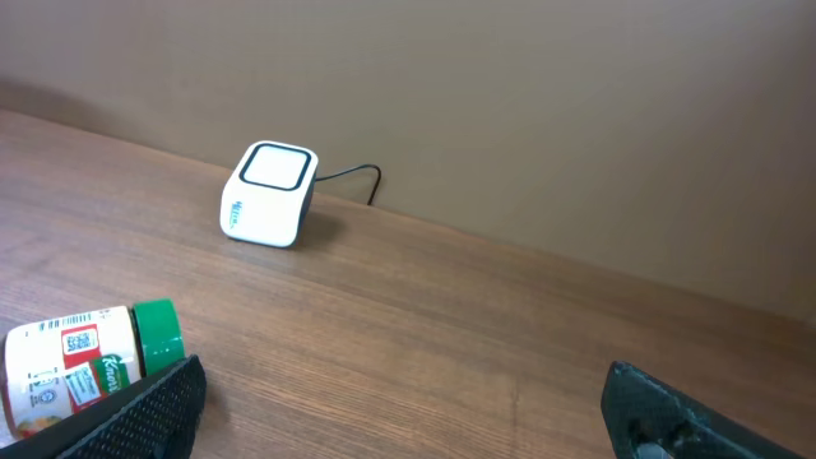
Any idea how wide the white barcode scanner is (cm)? Digits only.
9.3
Distance of the white barcode scanner from the lens (cm)? Digits only.
47.2
Depth to the green lid, please. (Unit: cm) Digits only.
25.5
